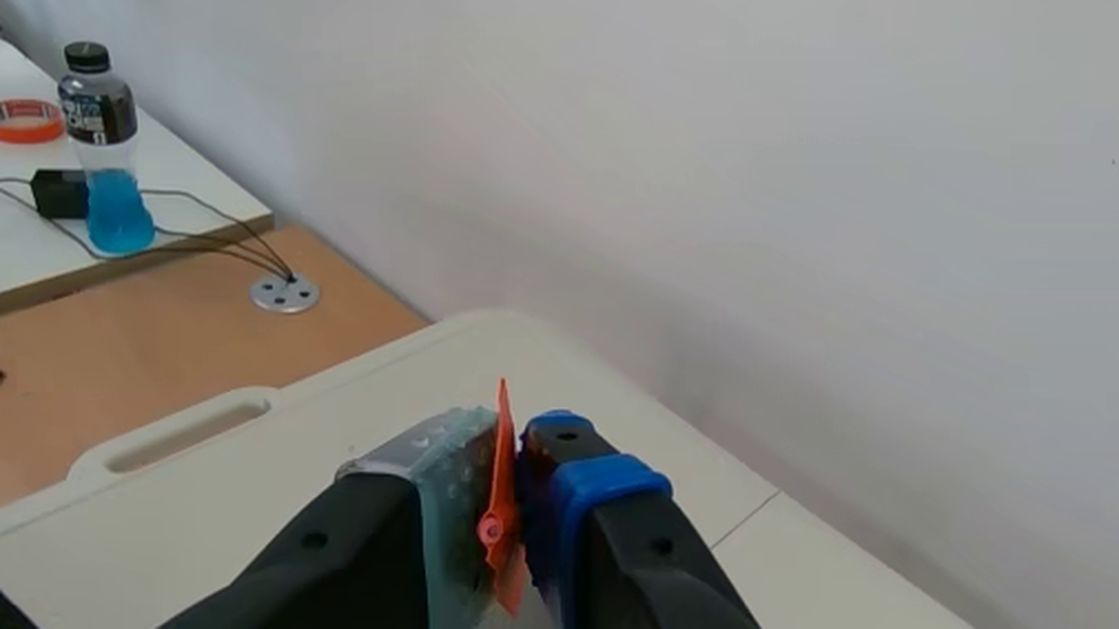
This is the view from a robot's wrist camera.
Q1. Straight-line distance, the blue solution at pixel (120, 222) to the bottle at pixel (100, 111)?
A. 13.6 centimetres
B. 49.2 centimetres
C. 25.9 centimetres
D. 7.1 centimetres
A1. A

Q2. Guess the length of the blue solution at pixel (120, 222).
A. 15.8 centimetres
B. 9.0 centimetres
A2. B

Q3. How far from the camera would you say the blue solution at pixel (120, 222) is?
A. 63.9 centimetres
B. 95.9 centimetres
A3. B

